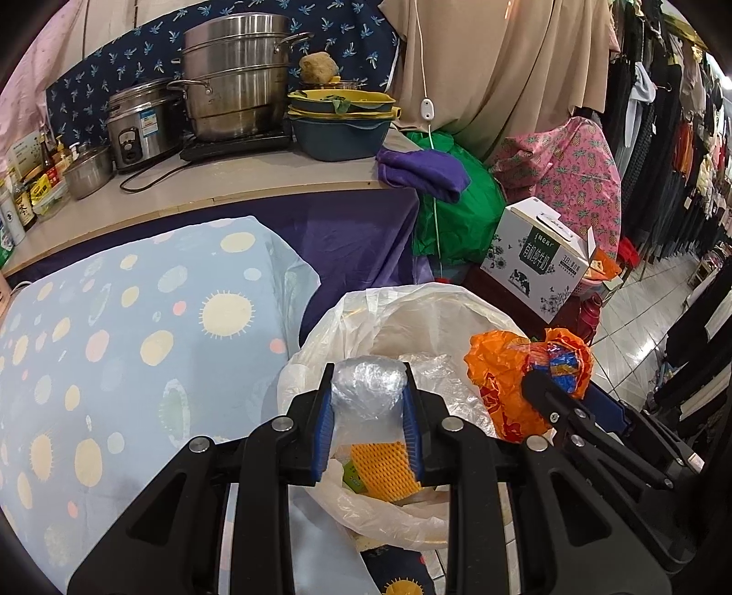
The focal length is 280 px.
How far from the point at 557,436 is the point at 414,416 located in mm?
72

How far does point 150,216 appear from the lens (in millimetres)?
386

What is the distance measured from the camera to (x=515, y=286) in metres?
0.712

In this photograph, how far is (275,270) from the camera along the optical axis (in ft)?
1.251

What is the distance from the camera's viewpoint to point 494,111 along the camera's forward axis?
2.527ft

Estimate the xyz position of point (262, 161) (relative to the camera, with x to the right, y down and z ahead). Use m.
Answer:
(-0.228, -0.296, 0.533)

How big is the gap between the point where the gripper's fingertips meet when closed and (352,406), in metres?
0.023

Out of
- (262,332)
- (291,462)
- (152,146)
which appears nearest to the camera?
(291,462)

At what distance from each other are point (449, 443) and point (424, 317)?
0.775ft

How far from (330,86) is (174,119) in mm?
469

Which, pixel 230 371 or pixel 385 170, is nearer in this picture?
pixel 230 371

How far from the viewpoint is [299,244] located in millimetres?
640

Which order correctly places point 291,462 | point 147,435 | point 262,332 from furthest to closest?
point 262,332
point 147,435
point 291,462

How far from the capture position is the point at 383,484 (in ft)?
0.892

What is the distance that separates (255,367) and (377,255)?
0.523 meters

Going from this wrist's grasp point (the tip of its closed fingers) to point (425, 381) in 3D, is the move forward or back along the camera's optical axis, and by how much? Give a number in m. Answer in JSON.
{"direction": "forward", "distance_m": 0.019}

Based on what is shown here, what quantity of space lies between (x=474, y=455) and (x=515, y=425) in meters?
0.101

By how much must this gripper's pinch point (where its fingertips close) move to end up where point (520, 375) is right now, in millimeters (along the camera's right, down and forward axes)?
(89, 11, 11)

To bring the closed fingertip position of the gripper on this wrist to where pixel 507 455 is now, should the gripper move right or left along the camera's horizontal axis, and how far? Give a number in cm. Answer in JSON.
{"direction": "right", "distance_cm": 4.2}

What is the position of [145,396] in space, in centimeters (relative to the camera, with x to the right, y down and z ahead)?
(-22.2, 9.9, 20.4)

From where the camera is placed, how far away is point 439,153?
555mm

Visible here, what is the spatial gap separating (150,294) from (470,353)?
1.213ft

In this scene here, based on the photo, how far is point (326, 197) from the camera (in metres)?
0.580

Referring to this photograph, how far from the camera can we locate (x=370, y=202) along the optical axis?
24.47 inches

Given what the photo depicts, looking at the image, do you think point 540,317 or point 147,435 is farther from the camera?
point 540,317

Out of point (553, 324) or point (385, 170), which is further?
point (553, 324)

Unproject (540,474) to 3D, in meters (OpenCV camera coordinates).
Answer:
(0.044, 0.045, 0.051)
